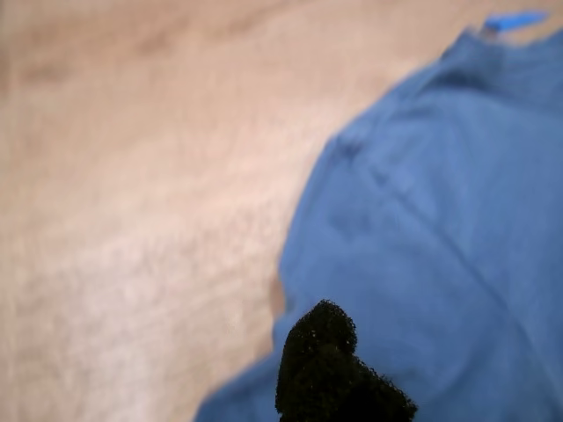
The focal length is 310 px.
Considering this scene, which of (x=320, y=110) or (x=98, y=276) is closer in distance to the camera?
(x=98, y=276)

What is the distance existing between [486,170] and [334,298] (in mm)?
120

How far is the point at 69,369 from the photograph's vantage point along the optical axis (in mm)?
136

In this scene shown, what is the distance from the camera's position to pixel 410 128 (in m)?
0.19

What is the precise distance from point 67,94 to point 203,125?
0.10 metres

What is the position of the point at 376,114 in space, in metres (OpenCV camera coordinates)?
(0.059, -0.059, 0.197)

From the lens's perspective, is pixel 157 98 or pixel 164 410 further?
pixel 157 98

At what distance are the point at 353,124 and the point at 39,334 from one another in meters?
0.20

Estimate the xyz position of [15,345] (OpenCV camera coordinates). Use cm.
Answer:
(-12.3, 6.4, 14.0)

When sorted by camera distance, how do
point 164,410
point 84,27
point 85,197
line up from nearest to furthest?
point 164,410 < point 85,197 < point 84,27

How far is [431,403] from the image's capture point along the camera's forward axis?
0.418ft

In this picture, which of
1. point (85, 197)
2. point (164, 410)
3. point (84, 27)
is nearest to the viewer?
point (164, 410)

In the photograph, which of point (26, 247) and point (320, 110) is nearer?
point (26, 247)

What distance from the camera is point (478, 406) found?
0.418 ft

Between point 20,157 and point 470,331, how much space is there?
262 mm

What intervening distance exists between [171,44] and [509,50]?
253 millimetres

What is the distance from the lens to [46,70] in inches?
8.53

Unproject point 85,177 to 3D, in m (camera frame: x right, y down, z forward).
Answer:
(-0.115, -0.018, 0.180)

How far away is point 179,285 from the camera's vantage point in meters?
0.15

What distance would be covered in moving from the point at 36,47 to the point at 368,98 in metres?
0.25

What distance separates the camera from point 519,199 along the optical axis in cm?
17.4

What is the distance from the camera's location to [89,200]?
0.17 metres

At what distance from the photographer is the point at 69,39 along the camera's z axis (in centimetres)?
23.1
